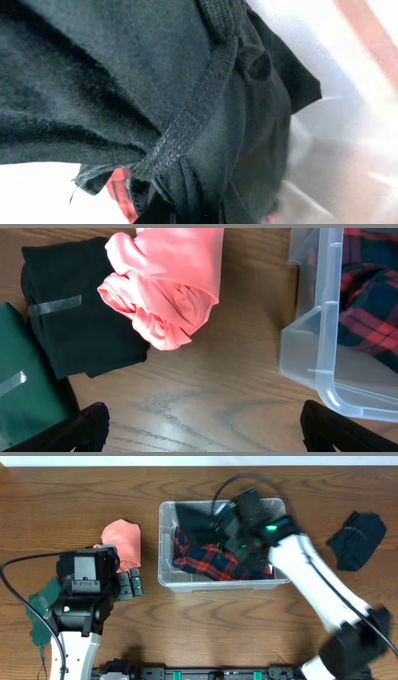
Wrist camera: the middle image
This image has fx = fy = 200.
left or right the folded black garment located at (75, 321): left
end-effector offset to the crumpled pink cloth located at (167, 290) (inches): left 2, up 1, forward 7
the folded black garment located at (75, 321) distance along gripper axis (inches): 6
